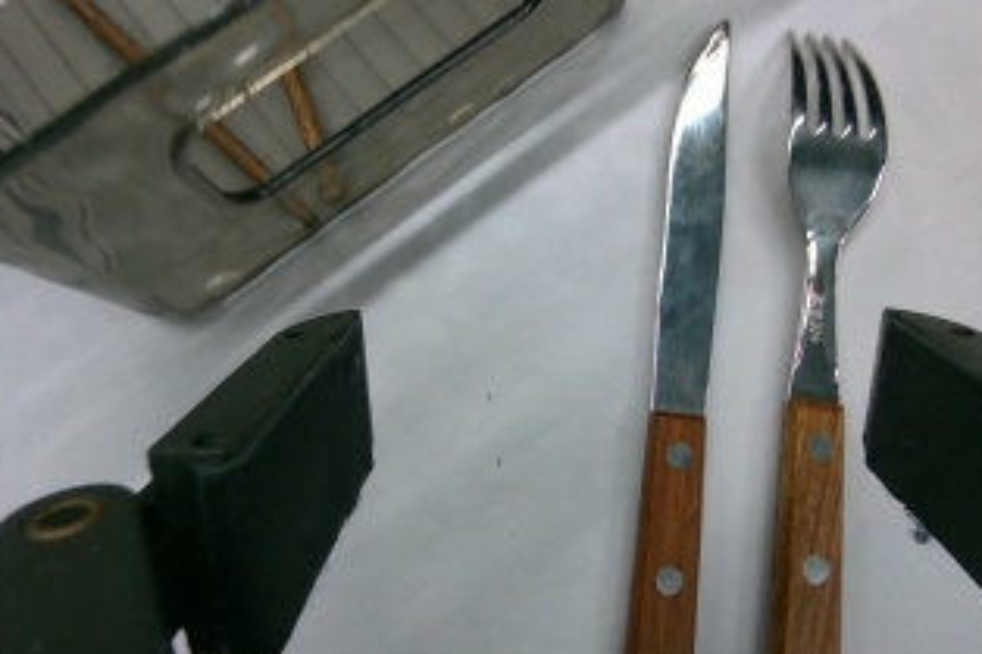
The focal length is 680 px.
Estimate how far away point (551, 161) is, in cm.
18.0
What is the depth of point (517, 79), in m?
0.177
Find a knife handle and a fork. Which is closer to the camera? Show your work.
Knife handle: at (664, 580), depth ≈ 15.0 cm
Fork: at (839, 132), depth ≈ 17.0 cm
Compare the depths: 15.0 < 17.0
Closer: knife handle
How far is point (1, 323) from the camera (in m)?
0.163
